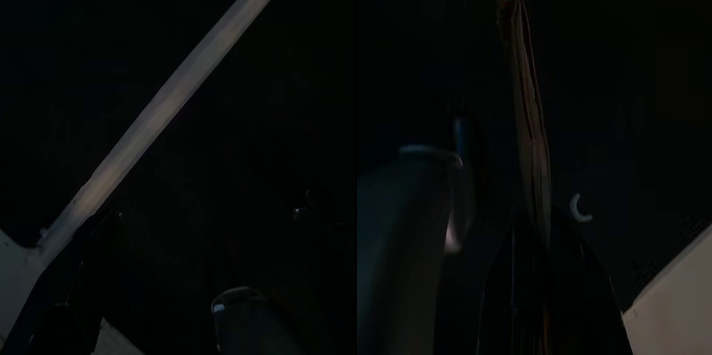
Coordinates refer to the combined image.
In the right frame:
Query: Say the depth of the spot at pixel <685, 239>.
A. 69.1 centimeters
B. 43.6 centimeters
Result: A.
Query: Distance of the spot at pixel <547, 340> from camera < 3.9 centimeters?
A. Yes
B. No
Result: B.
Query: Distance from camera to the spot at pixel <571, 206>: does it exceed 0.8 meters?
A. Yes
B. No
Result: B.
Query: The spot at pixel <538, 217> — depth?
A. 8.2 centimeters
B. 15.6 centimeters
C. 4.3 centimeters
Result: A.
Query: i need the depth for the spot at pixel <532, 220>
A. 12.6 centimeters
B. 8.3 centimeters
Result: B.
